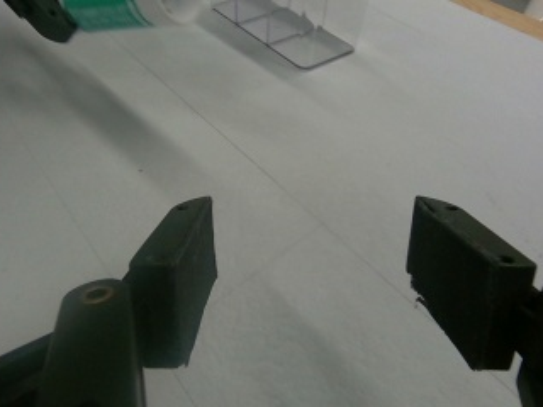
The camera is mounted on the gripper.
How far is the spot at pixel (531, 150) beyond the spot at pixel (265, 343) as seen from the camera in metres? The offset in depth of the spot at pixel (531, 150) relative to the spot at pixel (265, 343) is 0.081 metres.
From the spot at pixel (538, 297), how far is the spot at pixel (508, 173) in metres? The real-world distance between the spot at pixel (538, 297) and the spot at pixel (508, 173) is approximately 0.176 metres.
Which is the far one, the spot at pixel (508, 173) or the spot at pixel (241, 278)? Of the pair the spot at pixel (508, 173) and the spot at pixel (241, 278), the one farther out is the spot at pixel (508, 173).
The spot at pixel (158, 267) — depth in metres? The distance between the lens and the spot at pixel (158, 267) is 0.067 metres.
Give the depth of the spot at pixel (80, 226) relative to the camera. [metres] In this image, the depth of the spot at pixel (80, 226) is roughly 0.176 metres.
Depth to the spot at pixel (538, 297), please. [metres] The spot at pixel (538, 297) has a depth from the camera of 0.065 metres.
how far between the spot at pixel (531, 150) and the spot at pixel (158, 267)
[metres] Measured in 3D, the distance from the spot at pixel (531, 150) to the spot at pixel (158, 267) is 0.247 metres.
